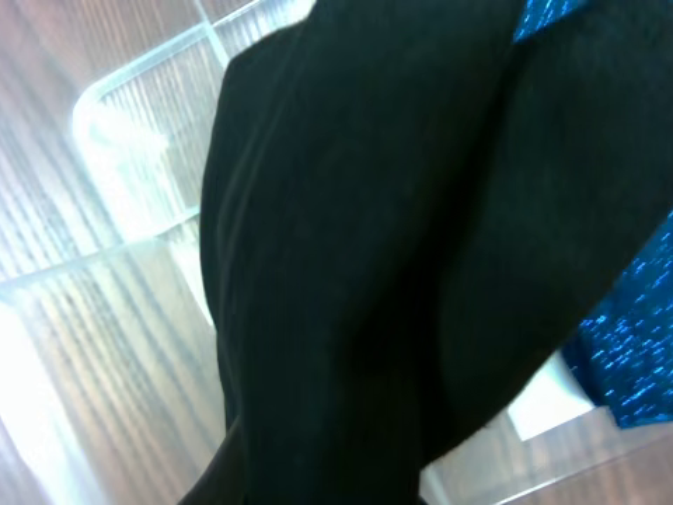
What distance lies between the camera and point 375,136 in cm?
6.2

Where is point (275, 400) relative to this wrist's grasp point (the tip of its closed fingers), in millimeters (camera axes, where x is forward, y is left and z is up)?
(-29, 2, 13)

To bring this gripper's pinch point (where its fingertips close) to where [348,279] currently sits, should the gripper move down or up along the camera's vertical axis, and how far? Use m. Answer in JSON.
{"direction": "up", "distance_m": 0.031}

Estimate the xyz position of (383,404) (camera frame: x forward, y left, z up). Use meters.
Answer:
(0.064, -0.006, -0.021)

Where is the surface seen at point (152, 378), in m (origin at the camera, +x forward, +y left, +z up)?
(0.207, 0.086, -0.059)

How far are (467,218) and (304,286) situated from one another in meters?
0.03

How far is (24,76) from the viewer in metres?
0.20

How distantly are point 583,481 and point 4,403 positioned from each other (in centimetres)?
27.1

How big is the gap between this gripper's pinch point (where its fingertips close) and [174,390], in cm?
13.5

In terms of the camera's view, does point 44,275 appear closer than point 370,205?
No

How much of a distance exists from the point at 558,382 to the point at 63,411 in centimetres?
22.7

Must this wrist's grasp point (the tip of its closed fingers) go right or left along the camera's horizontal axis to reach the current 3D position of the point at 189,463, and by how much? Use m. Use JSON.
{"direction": "left", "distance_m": 0.062}

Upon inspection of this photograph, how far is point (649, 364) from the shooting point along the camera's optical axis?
177 millimetres

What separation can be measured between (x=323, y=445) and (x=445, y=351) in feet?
0.07

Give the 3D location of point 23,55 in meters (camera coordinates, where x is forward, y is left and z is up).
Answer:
(0.199, 0.146, 0.092)

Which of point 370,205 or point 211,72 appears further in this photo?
point 211,72

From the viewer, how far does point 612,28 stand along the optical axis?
0.193 feet

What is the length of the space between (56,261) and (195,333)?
0.07 m

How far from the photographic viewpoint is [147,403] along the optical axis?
208 mm

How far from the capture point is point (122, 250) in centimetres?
20.3

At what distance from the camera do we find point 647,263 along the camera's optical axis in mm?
173

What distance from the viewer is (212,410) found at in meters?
0.21

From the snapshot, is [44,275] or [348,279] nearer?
[348,279]

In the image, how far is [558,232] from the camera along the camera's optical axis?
0.06m

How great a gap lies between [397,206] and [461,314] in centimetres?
1.8
